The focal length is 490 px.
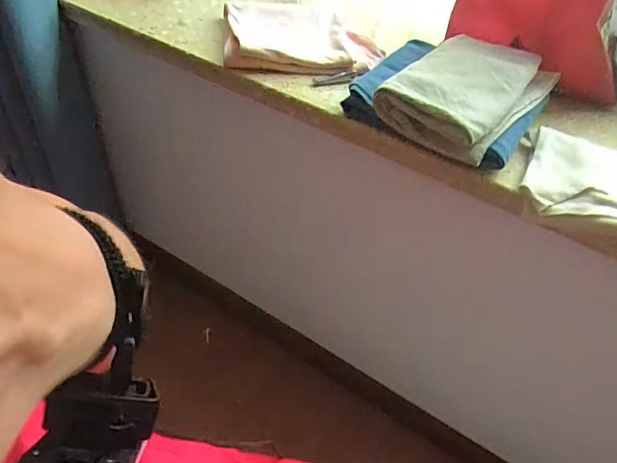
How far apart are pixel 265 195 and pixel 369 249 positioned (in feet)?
0.748

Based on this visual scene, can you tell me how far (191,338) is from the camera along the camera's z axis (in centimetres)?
123.9

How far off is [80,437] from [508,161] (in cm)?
58.9

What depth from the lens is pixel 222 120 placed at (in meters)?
0.873

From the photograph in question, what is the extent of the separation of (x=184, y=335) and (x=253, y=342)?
6.89 inches

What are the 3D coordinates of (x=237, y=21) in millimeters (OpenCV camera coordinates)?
(-126, -376, 871)

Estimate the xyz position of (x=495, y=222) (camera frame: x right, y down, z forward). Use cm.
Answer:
(25.5, -1.3, 66.5)

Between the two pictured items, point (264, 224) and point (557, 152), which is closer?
point (557, 152)

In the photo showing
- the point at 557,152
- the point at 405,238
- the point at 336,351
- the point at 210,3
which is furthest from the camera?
the point at 336,351

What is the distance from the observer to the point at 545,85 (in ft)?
2.303

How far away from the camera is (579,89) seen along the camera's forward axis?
0.802 m

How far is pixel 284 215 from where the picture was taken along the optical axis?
37.90 inches

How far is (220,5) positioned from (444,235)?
0.601 m

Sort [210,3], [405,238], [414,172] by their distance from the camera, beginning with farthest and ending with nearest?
[210,3], [405,238], [414,172]

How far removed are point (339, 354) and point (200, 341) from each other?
1.181 feet

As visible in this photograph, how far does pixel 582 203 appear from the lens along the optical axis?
22.34 inches

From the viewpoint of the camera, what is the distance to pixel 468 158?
62.0 centimetres

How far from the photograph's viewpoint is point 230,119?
0.851m

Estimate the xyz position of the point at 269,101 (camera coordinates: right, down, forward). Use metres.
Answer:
(-0.061, -0.204, 0.768)

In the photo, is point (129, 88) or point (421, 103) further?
point (129, 88)

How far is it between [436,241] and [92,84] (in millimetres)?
730

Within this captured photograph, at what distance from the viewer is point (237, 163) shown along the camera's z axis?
0.933m

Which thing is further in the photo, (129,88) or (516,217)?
(129,88)
